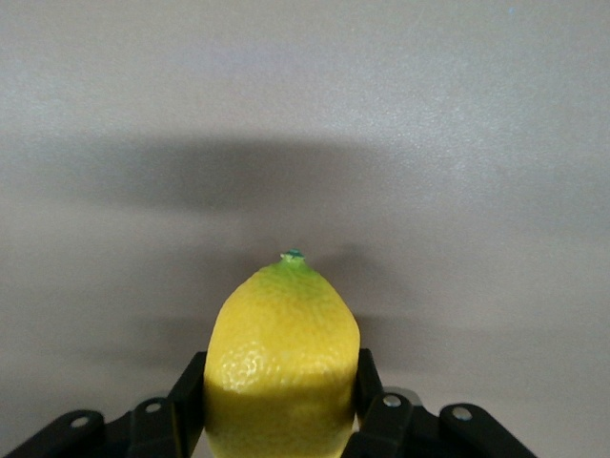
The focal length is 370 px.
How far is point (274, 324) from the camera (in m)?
0.12
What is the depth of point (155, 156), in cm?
16.7
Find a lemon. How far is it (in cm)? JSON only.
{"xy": [284, 345], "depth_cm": 11.5}
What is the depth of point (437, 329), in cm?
17.5
